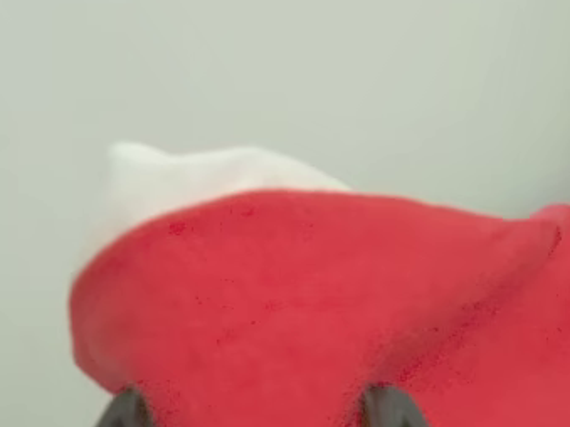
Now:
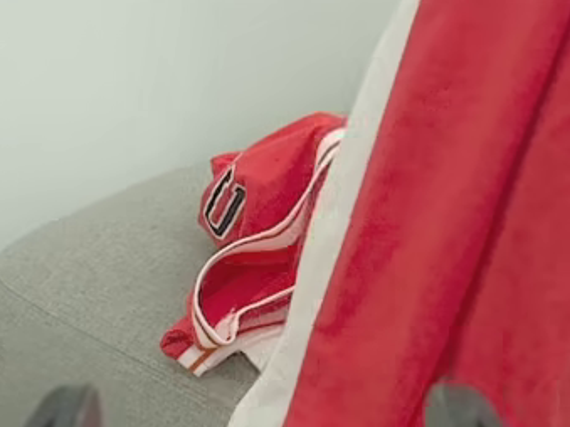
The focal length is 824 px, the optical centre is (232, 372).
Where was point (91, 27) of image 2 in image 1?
[480, 64]
